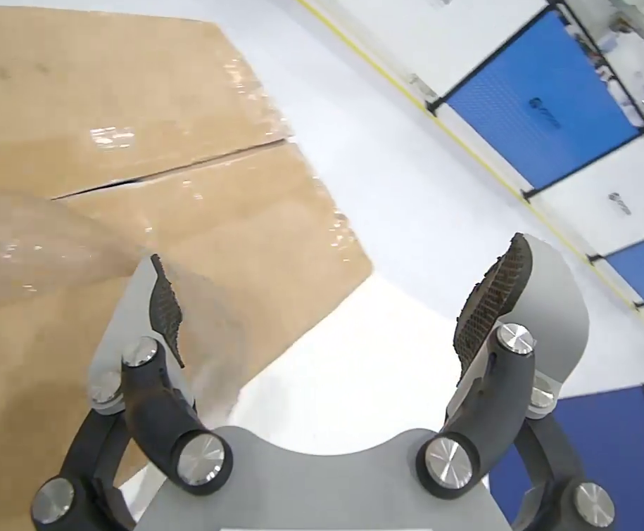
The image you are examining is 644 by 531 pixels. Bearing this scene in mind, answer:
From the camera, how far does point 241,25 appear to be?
5.213 feet

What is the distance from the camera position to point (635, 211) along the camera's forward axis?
294.2 centimetres

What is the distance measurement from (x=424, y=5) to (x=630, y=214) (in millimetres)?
2800

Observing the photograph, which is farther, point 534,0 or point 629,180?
point 629,180

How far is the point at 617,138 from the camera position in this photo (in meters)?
2.48

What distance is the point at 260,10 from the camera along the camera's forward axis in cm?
174.1

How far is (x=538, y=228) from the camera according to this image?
2.94 m

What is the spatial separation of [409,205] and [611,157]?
7.319 ft

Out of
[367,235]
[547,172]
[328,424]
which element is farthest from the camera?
[547,172]

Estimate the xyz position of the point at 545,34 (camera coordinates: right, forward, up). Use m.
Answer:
(1.525, 2.035, 1.581)

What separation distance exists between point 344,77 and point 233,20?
2.303ft

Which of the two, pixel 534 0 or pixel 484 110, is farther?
pixel 484 110

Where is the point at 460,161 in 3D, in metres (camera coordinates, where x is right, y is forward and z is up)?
(1.039, 2.507, 0.791)

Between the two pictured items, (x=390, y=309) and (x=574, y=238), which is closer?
(x=390, y=309)

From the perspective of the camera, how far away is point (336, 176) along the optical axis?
1568 mm

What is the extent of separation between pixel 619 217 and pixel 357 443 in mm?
3962

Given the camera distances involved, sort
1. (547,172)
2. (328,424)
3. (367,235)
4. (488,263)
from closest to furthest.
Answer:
(328,424)
(367,235)
(488,263)
(547,172)

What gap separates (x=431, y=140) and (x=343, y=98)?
0.82 meters

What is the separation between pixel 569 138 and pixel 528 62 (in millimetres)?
799

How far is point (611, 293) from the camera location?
11.219 feet

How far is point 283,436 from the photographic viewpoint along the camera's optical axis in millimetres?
339

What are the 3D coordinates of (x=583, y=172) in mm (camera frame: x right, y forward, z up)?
(2330, 2786, 811)

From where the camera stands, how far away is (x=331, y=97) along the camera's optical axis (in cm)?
181.2
